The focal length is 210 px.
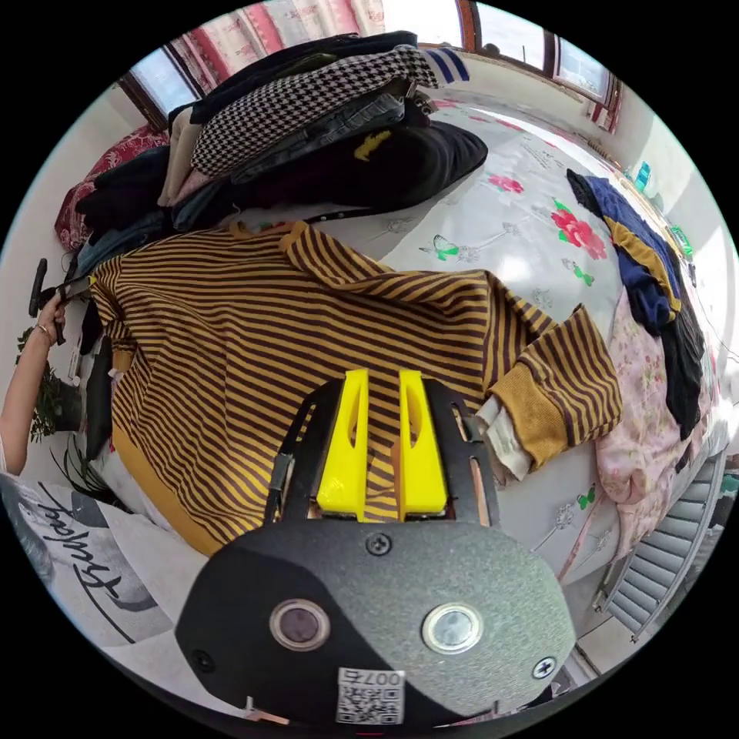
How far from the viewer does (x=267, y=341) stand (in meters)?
0.265

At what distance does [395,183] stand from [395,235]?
86 mm

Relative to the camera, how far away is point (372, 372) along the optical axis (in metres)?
0.238

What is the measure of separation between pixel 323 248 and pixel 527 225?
1.185 feet

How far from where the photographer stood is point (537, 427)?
7.48 inches

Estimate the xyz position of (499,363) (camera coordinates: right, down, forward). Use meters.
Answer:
(0.152, -0.014, 0.225)

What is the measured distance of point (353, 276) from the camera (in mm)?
268

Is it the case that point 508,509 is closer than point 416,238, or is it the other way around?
point 508,509

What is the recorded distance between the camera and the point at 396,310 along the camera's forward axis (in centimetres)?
25.1

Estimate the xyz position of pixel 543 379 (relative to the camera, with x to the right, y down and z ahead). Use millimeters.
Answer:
(200, 4, 201)

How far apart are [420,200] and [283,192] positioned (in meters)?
0.251

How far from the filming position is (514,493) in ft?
0.625

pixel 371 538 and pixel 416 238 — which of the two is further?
pixel 416 238

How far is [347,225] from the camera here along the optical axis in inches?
12.13

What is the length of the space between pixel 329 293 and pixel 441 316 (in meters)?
0.147

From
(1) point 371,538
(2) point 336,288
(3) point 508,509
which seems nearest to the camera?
(1) point 371,538

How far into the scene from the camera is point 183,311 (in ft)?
0.971

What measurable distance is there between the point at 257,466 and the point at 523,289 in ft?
1.407

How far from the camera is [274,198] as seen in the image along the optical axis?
307mm

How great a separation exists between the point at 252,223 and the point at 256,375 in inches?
14.00

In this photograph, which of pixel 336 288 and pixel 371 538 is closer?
pixel 371 538

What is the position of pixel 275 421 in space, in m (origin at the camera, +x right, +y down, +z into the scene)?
(-0.115, 0.055, 0.242)

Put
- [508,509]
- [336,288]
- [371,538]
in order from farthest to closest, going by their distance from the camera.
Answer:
[336,288] → [508,509] → [371,538]
